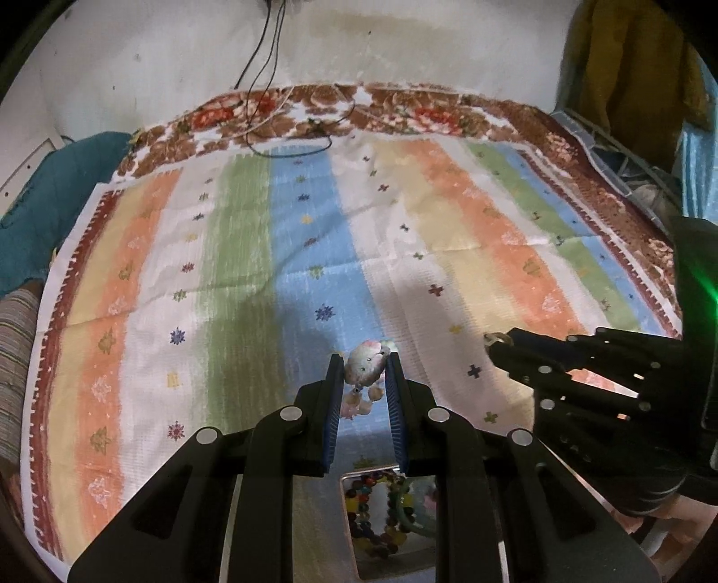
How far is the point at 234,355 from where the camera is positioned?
0.27 meters

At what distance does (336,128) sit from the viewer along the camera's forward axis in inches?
24.23

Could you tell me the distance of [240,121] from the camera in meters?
0.61

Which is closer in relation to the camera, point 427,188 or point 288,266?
point 288,266

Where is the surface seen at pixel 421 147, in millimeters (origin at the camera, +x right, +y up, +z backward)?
(141, 364, -597)

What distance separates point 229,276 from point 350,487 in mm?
289

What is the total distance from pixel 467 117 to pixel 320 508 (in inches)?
39.30

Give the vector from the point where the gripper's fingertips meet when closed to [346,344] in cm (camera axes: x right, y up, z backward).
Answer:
(-1.8, -1.8, -16.6)

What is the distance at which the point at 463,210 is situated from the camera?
1.484ft

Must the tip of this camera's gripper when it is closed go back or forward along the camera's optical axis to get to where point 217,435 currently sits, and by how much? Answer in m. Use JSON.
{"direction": "back", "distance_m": 0.067}

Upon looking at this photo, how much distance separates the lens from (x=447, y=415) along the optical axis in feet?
0.25

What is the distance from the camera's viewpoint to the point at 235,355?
10.77 inches

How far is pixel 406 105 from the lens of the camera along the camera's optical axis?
2.267 ft

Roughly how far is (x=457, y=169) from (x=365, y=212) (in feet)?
0.96

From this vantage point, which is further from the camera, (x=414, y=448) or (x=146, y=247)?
(x=146, y=247)

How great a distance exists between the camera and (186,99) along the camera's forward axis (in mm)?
576

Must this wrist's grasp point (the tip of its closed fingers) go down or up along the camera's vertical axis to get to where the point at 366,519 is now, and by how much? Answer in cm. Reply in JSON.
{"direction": "down", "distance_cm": 16.5}

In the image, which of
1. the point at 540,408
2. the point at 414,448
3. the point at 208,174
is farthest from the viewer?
the point at 208,174

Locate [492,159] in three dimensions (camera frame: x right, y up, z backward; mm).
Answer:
(341, 360, -611)

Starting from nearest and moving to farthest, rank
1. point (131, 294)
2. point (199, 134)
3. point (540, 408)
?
1. point (540, 408)
2. point (131, 294)
3. point (199, 134)

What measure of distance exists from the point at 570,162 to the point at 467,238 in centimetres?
80.4

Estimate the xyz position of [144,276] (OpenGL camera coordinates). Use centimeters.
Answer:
(-33.4, 2.9, -32.1)

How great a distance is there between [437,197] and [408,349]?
1.003 ft

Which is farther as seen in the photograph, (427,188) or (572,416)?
(427,188)

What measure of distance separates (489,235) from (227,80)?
87.0 cm

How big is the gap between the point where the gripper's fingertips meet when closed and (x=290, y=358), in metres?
0.17

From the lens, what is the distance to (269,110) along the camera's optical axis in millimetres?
646
